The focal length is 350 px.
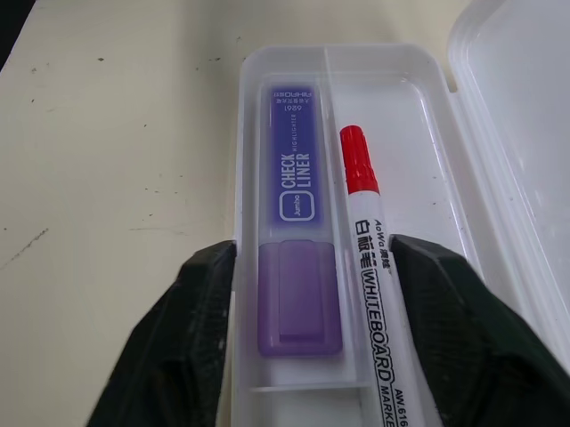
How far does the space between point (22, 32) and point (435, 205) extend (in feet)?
0.720

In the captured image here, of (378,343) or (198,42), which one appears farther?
(198,42)

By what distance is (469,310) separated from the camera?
0.063 m

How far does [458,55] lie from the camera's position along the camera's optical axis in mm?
156

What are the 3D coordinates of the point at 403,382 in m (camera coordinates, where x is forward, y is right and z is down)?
(0.097, 0.034, 0.047)

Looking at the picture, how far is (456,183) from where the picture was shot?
0.140 metres

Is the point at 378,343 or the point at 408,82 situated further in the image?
the point at 408,82

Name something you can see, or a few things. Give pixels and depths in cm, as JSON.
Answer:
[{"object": "red marker", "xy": [374, 266], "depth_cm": 11.3}, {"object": "purple marker", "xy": [299, 250], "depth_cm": 11.4}]

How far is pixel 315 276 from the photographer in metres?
0.111

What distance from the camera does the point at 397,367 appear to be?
99 millimetres

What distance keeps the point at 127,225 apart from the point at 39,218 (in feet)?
0.115

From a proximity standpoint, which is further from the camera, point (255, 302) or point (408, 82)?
point (408, 82)

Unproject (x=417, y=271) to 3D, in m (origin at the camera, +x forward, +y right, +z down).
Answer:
(0.086, 0.034, 0.014)

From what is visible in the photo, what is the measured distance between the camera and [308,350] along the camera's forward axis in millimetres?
101

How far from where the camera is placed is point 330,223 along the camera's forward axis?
122 millimetres

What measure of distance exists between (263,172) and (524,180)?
98mm

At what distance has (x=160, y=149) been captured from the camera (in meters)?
0.148

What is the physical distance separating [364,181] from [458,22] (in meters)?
0.090
